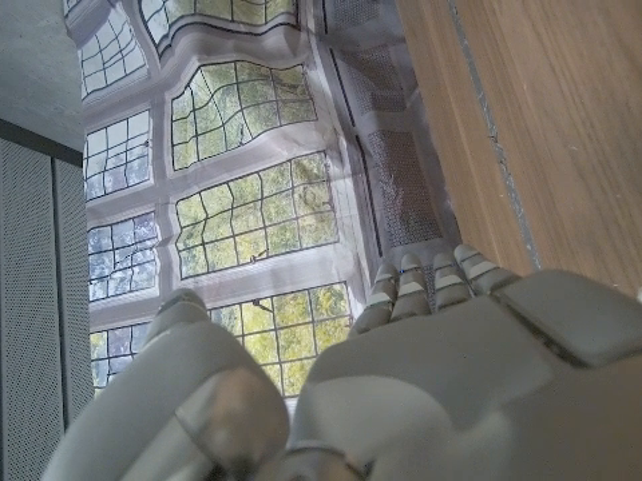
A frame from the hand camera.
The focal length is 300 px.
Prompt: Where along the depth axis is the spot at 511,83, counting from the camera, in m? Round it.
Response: about 0.23 m

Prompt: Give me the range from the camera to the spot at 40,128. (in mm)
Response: about 1478 mm

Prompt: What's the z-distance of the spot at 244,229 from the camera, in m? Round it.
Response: about 0.60 m

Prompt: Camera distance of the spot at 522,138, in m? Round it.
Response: about 0.23 m

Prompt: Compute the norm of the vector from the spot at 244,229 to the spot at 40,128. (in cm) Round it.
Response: about 145 cm

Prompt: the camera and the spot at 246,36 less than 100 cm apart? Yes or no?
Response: yes

